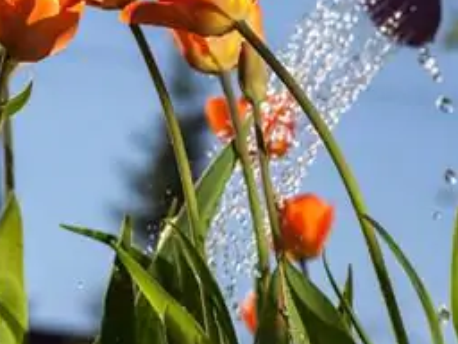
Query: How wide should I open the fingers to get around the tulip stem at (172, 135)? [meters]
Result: 0.007m.
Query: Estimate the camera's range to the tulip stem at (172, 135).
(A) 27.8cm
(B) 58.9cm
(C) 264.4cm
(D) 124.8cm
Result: (D) 124.8cm
